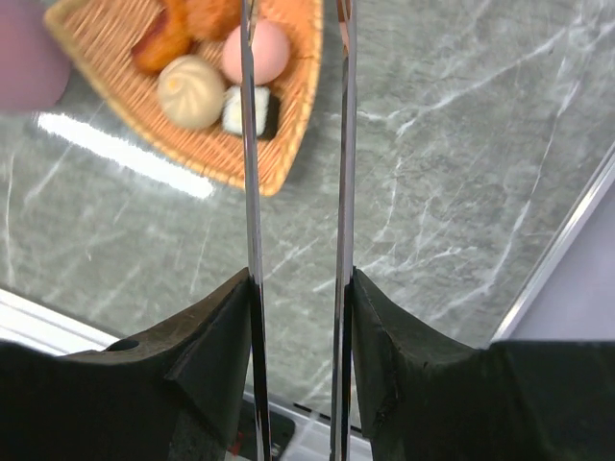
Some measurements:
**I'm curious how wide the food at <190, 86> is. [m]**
~0.052 m

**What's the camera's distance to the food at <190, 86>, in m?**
~0.300 m

